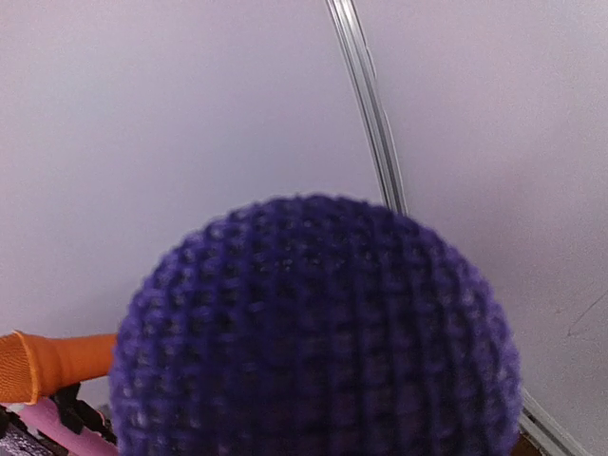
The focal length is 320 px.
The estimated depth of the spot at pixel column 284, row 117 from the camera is 0.492 m.
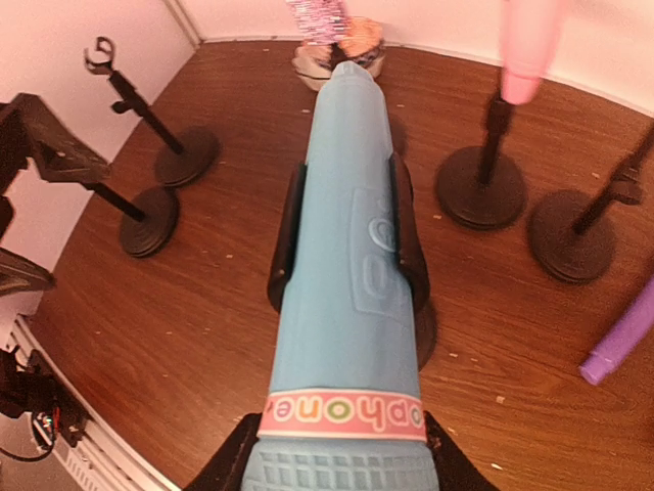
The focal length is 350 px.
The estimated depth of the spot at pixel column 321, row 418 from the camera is 0.068 m.
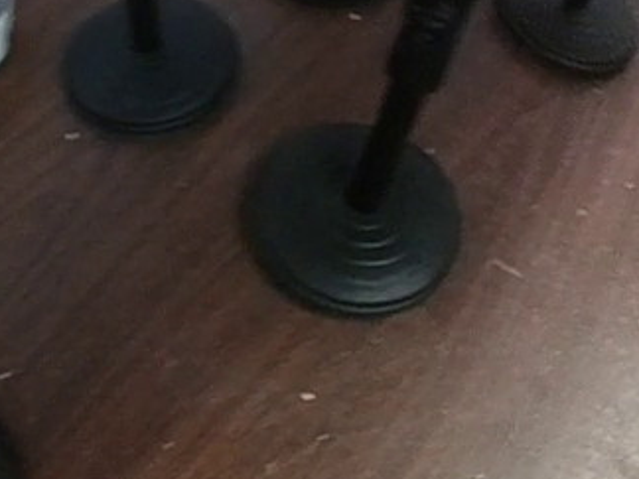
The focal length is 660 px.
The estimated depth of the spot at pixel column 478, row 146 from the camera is 0.390 m.
